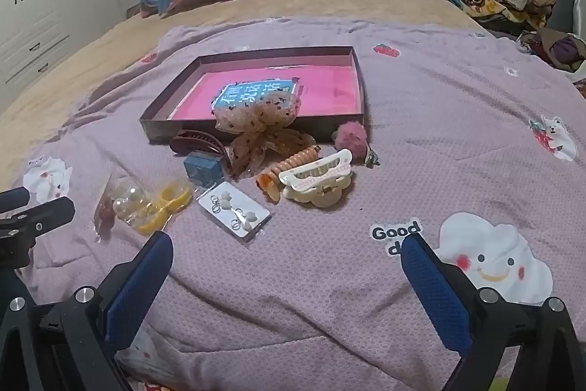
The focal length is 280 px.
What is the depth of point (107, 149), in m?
0.394
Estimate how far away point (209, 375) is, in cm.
16.4
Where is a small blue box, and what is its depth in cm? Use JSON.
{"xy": [203, 168], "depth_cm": 29.9}
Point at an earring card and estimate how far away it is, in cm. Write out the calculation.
Position in the image: (235, 214)
Opposite edges: (221, 225), (244, 193)
Size in pixels = √((244 − 221)² + (225 − 193)²) = 39 px
Physical size ≈ 4.1 cm
Depth = focal length × physical size ÷ size in pixels = 280 × 4.1 ÷ 39 = 29.4 cm
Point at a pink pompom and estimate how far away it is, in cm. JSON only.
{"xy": [352, 136], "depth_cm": 30.4}
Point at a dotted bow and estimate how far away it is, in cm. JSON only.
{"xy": [262, 127], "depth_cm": 30.8}
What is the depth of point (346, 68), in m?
0.493
